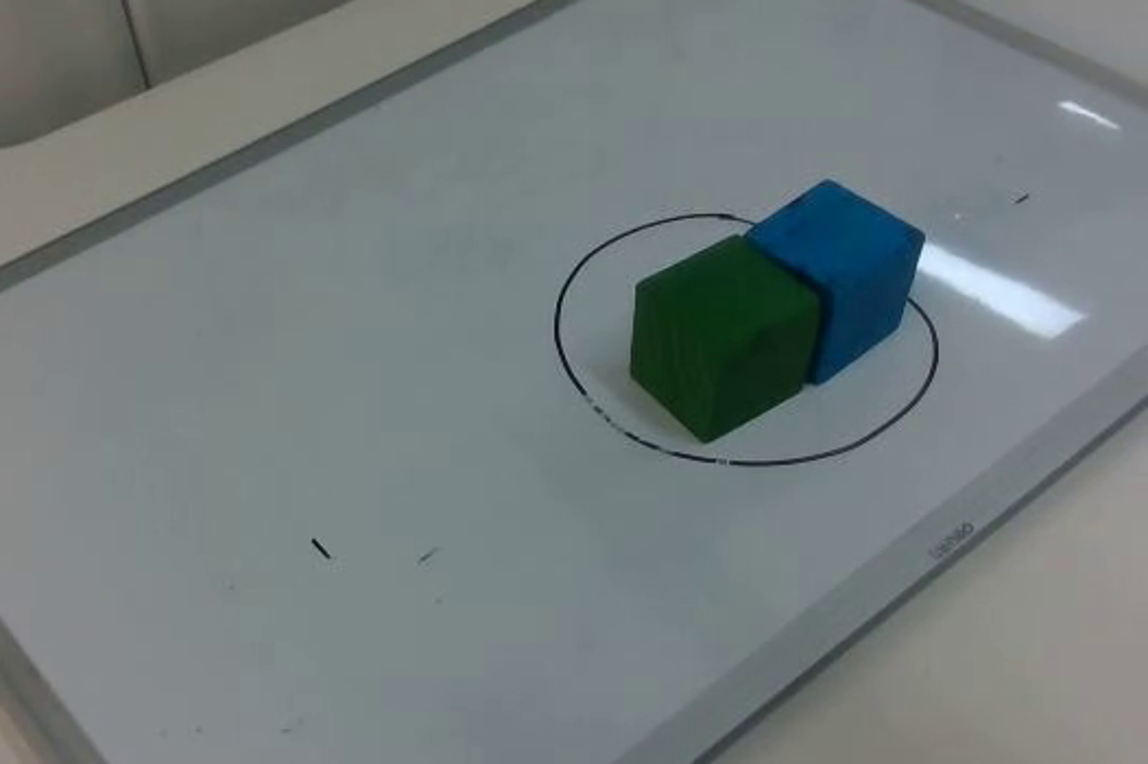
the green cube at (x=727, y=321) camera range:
0.494 meters.
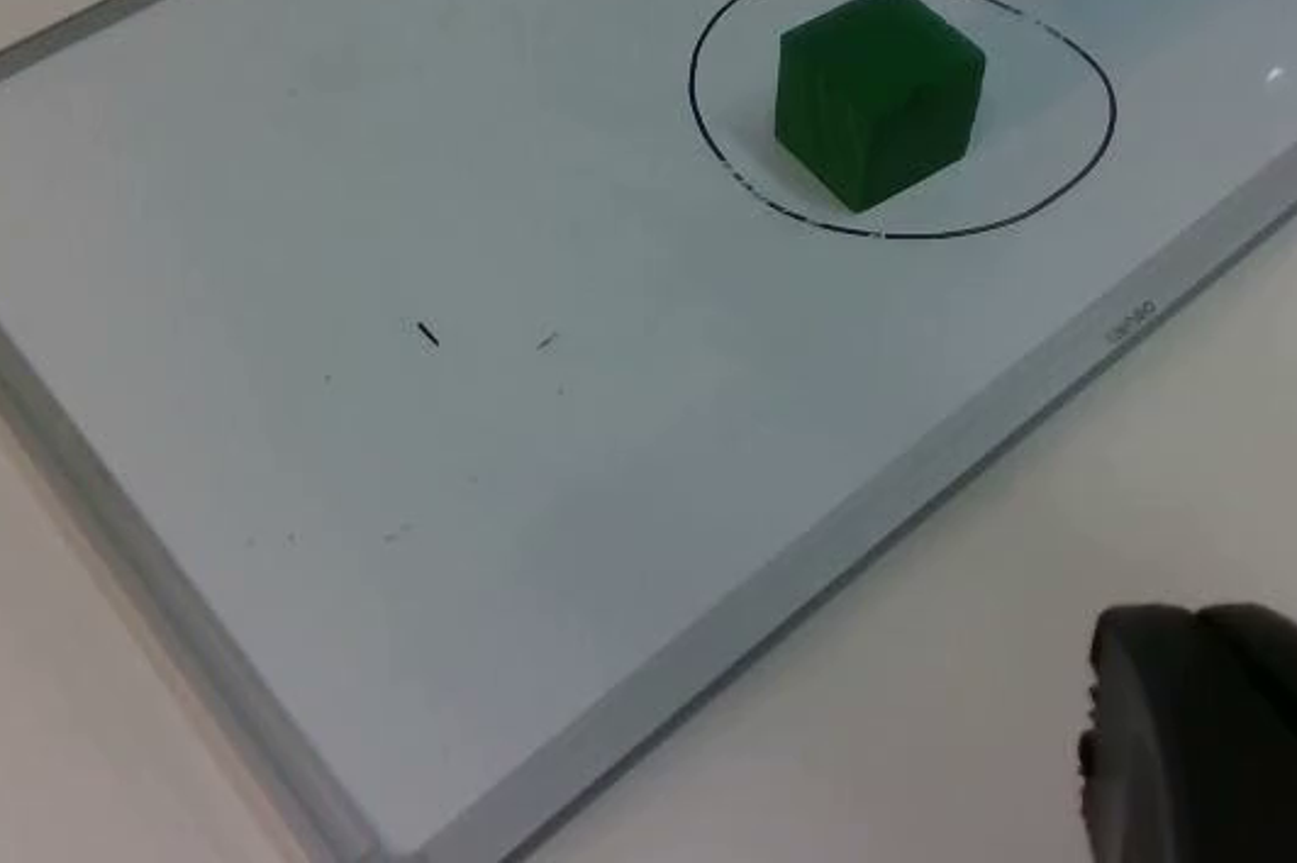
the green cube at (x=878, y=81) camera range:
0.494 meters.
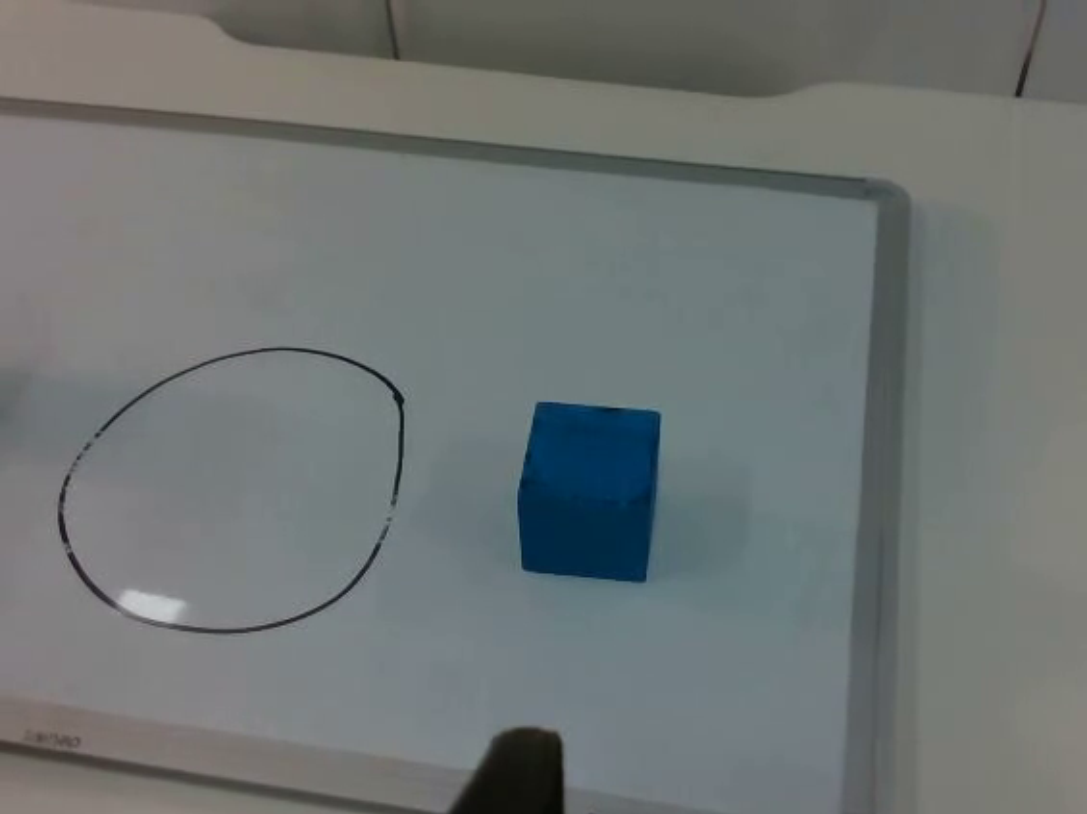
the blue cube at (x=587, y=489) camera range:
0.434 meters.
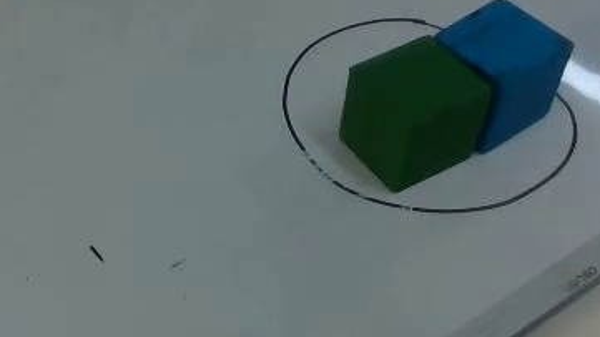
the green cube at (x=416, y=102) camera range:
0.491 meters.
